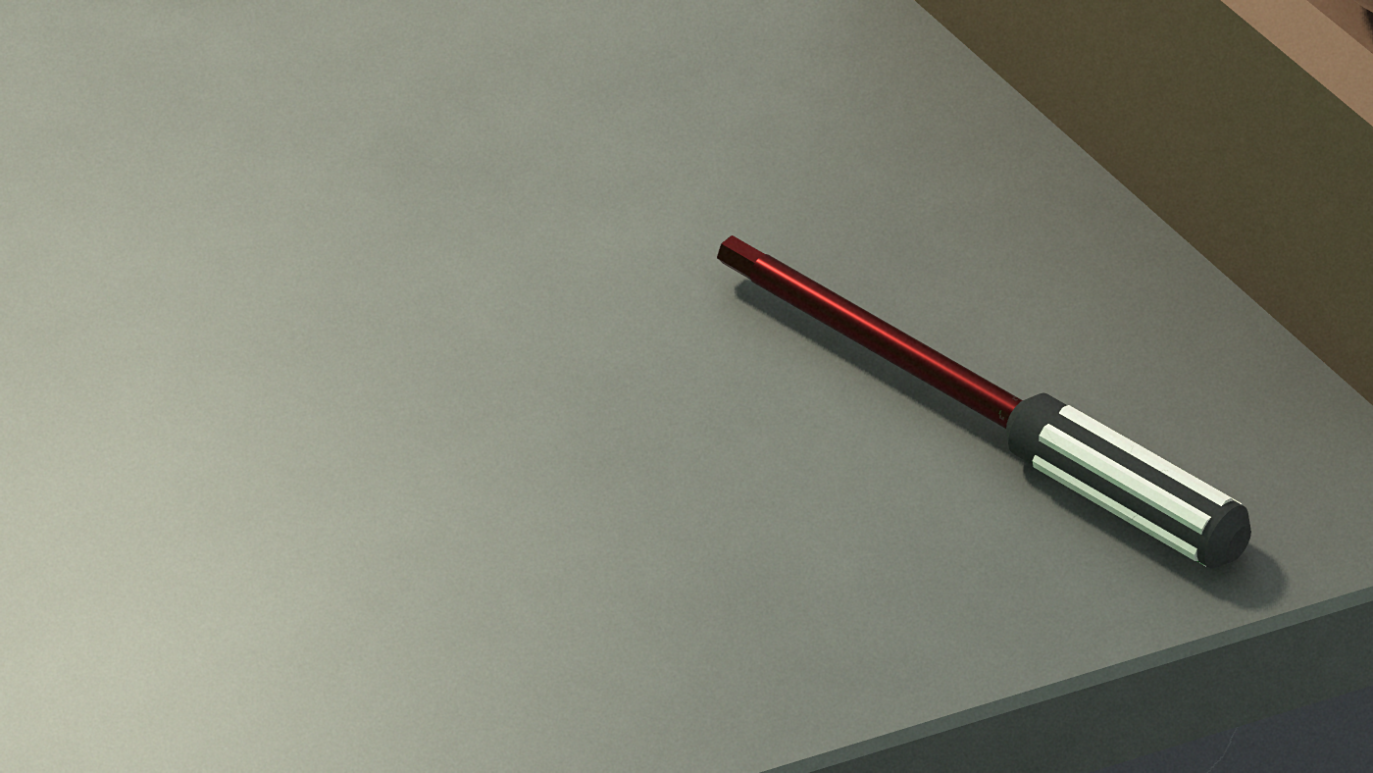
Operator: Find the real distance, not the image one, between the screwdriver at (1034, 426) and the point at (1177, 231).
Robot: Around 3.1 inches.
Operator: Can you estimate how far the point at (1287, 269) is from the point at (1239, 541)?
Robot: Just about 2.8 inches.
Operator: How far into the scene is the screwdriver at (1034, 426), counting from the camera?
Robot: Roughly 38.7 inches.
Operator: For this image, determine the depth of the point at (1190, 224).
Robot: 40.7 inches, roughly.
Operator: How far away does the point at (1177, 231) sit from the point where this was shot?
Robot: It's about 40.9 inches away.
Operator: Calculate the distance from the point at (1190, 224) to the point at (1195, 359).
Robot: ~1.4 inches
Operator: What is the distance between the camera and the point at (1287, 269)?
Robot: Somewhere near 39.6 inches.
